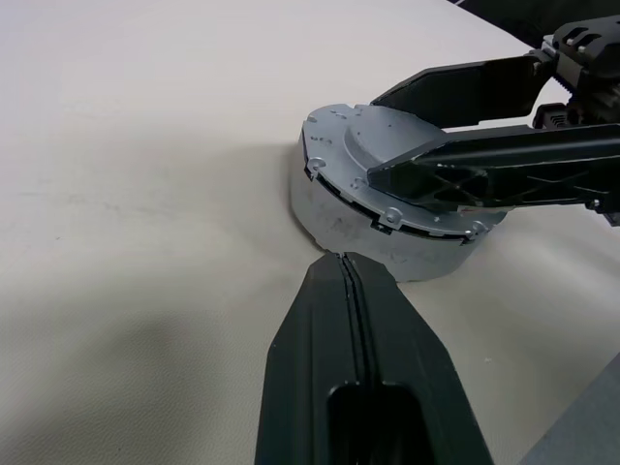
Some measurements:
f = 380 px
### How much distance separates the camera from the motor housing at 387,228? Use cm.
13.6 cm

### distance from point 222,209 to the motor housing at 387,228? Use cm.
6.6 cm

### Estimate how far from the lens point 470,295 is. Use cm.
15.8 cm

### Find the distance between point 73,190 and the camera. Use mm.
139 mm

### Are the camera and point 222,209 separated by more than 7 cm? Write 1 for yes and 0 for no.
1

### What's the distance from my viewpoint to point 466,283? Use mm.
163 mm

